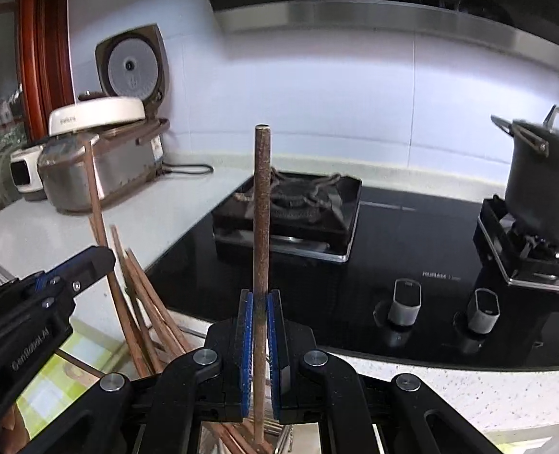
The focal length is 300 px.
### Find the depth of the surface at (196, 112). (Unit: meters) No need to be exact.
0.78 m

### Depth to the surface at (495, 160), please. (Unit: meters) No need to be exact.
0.59 m

### What distance is the surface at (429, 208) from the camera at? (Unit: meters) No need to be exact.
0.56 m

